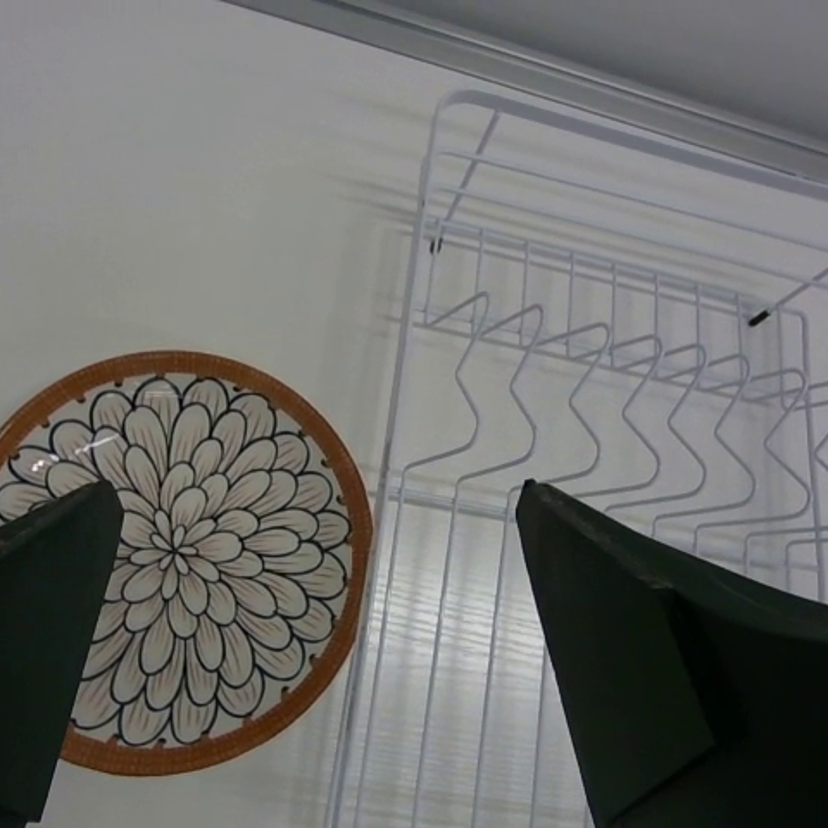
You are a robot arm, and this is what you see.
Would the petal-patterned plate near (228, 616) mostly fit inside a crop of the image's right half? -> no
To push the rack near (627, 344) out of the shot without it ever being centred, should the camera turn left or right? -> left
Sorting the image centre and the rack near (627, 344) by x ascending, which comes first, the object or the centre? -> the centre
